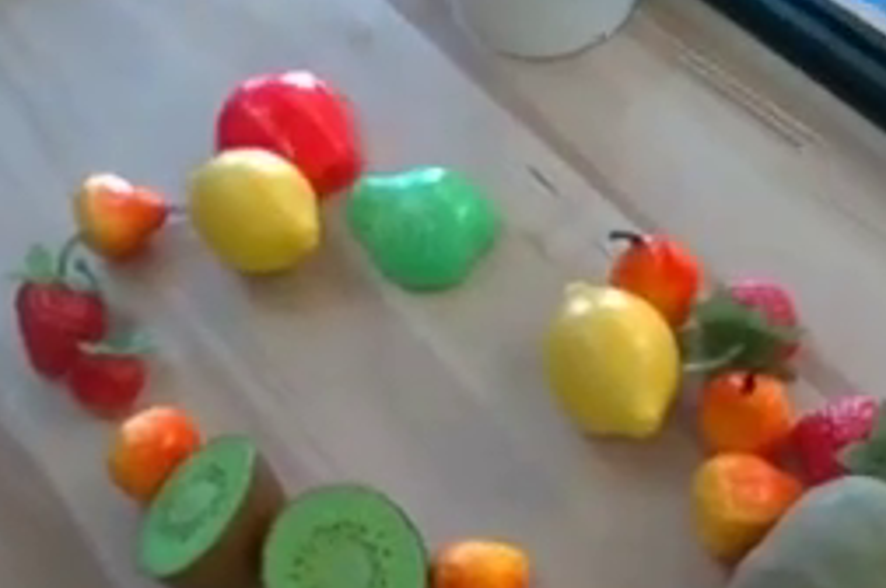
The halved kiwi located at (341, 554) lies, in relation to the red strawberry located at (61, 302), on the right side of it in the image.
the on-screen vertical direction for getting the red strawberry located at (61, 302) to the halved kiwi located at (341, 554) is down
Moving the halved kiwi located at (341, 554) over to the orange fruit located at (155, 439) requires a horizontal shift in the frame to the left.
the on-screen vertical direction for getting the red strawberry located at (61, 302) to the orange fruit located at (155, 439) is down
